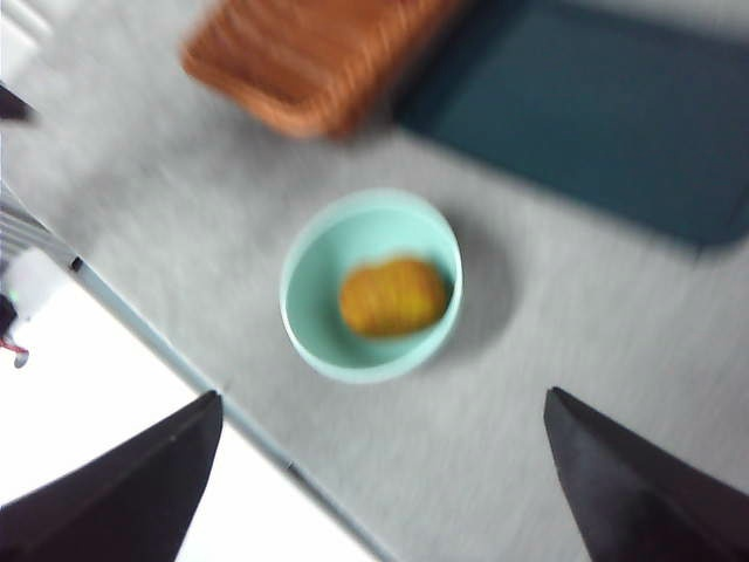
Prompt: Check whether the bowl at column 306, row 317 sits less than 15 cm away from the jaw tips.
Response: No

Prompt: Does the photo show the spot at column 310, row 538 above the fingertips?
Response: No

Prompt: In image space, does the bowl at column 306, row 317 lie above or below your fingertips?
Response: Above

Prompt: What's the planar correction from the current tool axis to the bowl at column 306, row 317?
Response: Left by 5.2 cm, down by 7.8 cm

